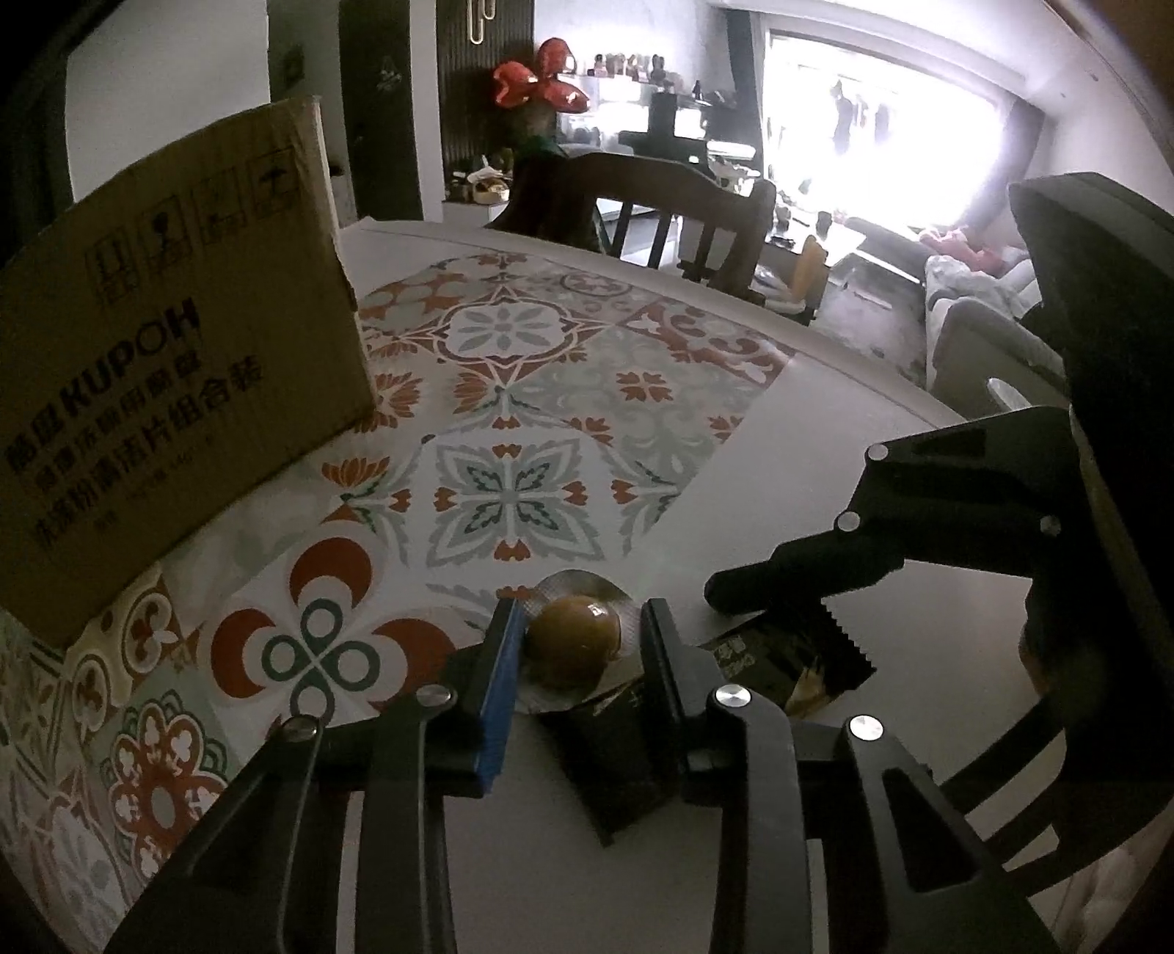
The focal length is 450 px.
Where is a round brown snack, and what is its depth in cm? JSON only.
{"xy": [572, 637], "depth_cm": 11.2}
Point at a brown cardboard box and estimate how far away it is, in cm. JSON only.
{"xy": [221, 296], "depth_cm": 10.8}
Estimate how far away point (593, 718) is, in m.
0.105
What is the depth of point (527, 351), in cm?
23.3
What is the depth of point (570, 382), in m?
0.214
